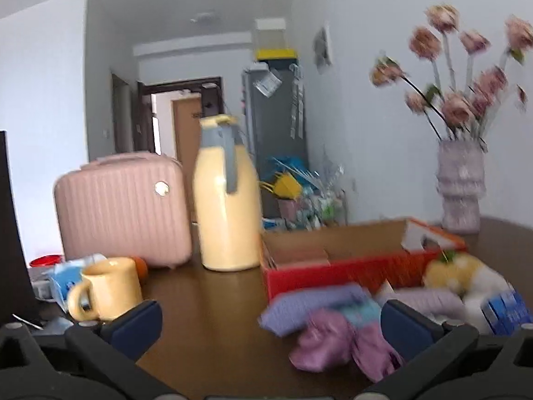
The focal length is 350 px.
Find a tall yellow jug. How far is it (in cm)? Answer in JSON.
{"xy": [224, 178], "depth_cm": 65.4}
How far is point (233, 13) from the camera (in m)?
3.575
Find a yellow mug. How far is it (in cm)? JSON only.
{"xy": [112, 287], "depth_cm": 48.6}
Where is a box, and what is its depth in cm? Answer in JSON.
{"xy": [365, 264], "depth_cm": 48.0}
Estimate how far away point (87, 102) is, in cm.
259.4
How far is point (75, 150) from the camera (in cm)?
256.1
